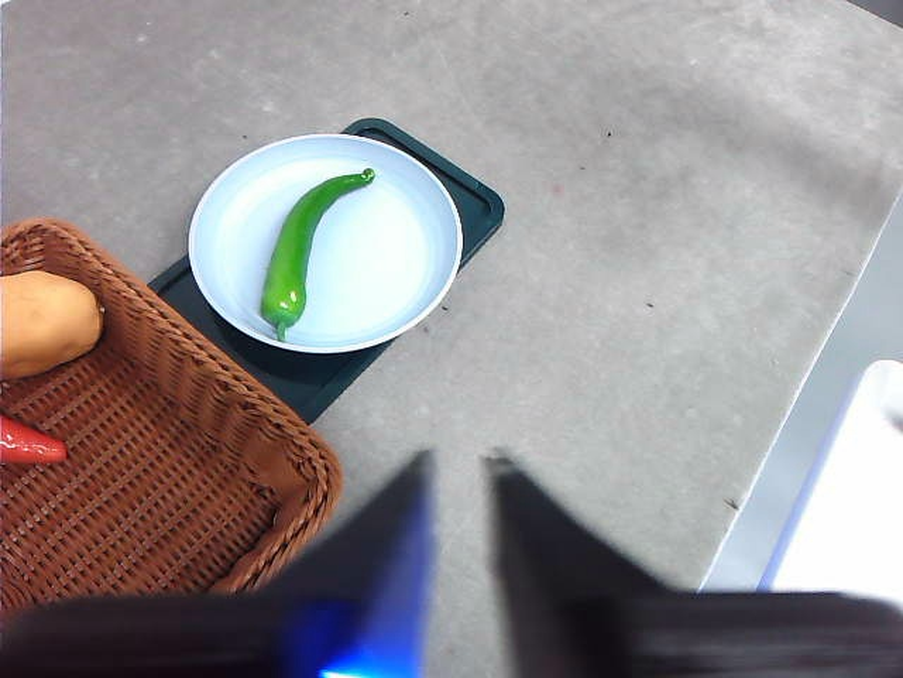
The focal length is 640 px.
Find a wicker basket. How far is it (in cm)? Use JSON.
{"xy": [192, 483], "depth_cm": 40.4}
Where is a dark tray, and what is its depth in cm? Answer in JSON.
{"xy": [308, 380], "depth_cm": 45.6}
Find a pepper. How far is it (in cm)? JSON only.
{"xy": [284, 302], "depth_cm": 45.4}
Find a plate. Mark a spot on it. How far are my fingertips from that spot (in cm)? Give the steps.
Where the fingertips would meet: pixel (461, 469), depth: about 13.3 cm
Plate: pixel (387, 243), depth: about 51.9 cm
Ahead = object depth - fingertip depth = 51.9 - 13.3 = 38.6 cm
Right of the fingertips: about -6.1 cm
Down from the fingertips: about -10.5 cm
Distance = sqrt(ahead^2 + right^2 + down^2) = sqrt(38.6^2 + (-6.1)^2 + (-10.5)^2) = 40.5 cm
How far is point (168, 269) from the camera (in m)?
0.489
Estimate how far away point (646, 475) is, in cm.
45.0
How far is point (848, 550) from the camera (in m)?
0.437
